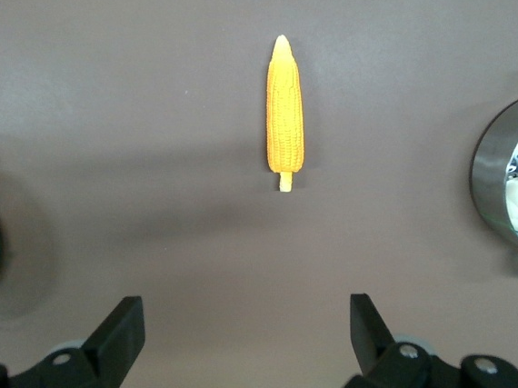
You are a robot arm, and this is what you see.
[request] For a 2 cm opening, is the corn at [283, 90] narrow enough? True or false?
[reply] False
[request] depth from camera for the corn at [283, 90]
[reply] About 18.0 in
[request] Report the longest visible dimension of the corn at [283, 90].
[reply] About 8.2 in
